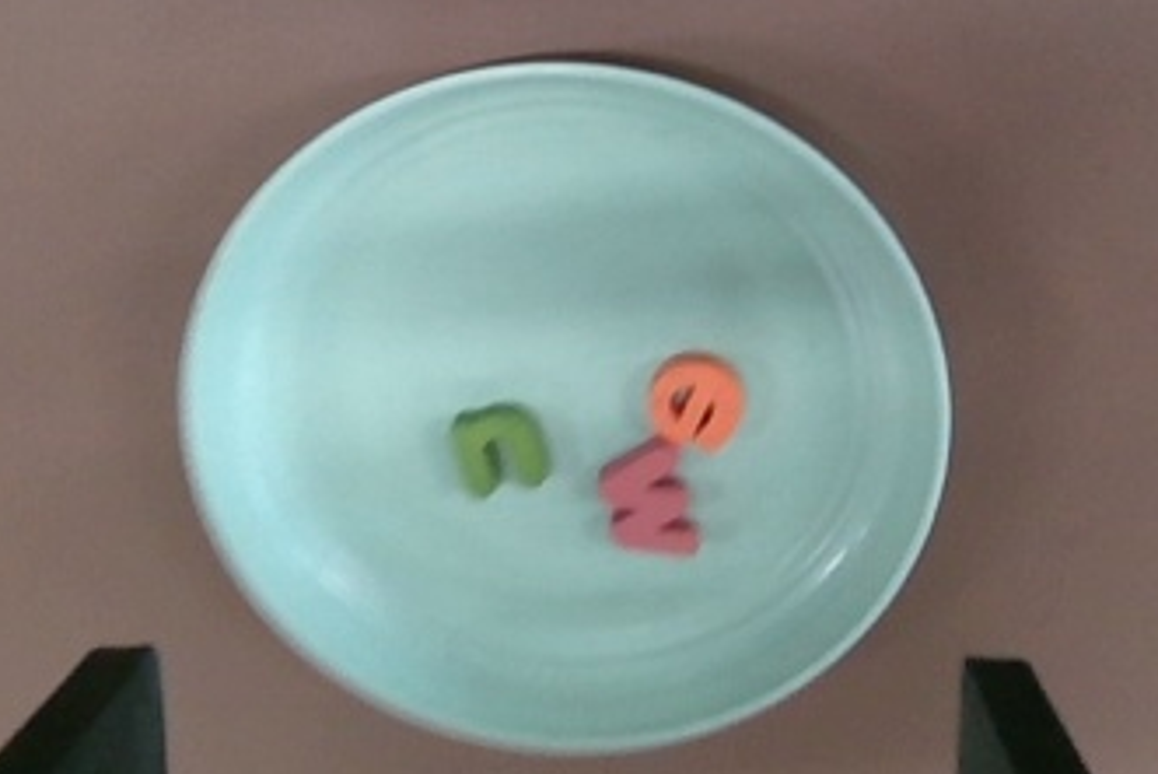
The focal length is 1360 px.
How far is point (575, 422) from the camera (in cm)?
37.2
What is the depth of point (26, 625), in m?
0.41
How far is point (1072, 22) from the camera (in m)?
0.34
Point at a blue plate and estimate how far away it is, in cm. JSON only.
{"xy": [526, 236], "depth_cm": 35.7}
